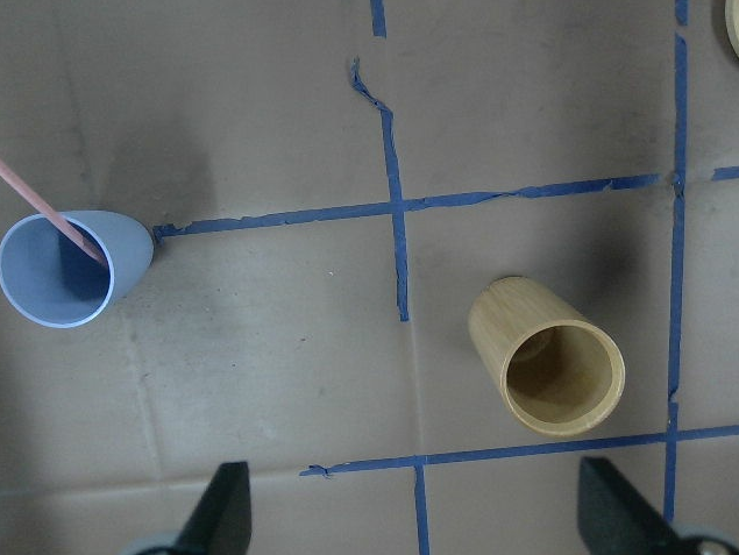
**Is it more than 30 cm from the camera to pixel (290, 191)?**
Yes.

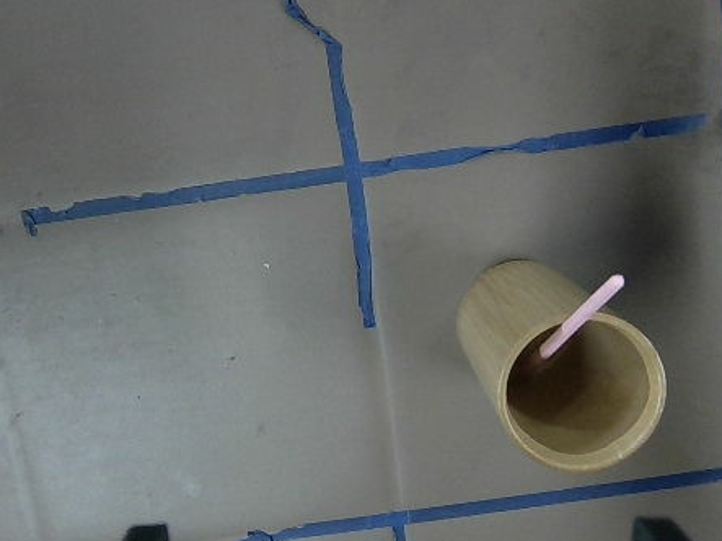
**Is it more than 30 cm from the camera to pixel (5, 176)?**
Yes.

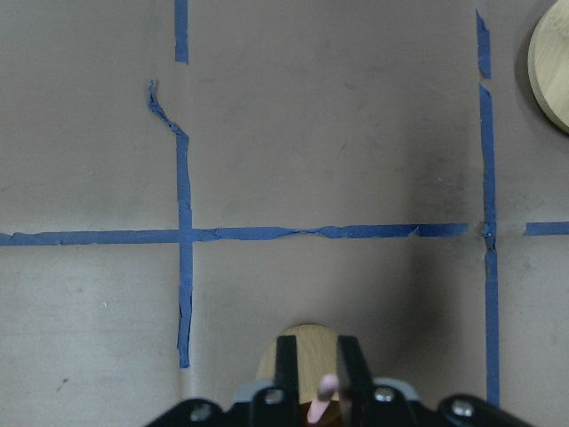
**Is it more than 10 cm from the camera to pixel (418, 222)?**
Yes.

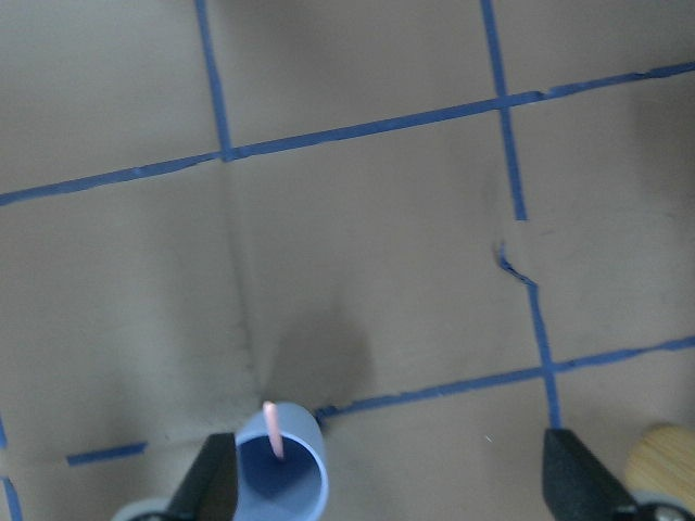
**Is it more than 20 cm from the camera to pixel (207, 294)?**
Yes.

